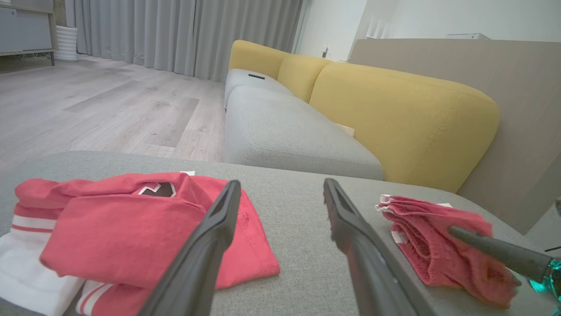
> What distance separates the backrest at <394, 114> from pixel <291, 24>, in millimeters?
The distance is about 3224 mm.
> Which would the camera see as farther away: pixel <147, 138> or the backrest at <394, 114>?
It would be pixel <147, 138>.
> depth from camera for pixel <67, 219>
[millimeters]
Approximately 154 mm.
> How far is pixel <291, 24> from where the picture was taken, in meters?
It's 3.330 m away.
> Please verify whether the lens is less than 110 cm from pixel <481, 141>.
yes
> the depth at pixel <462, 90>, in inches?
Maybe 26.9 in.
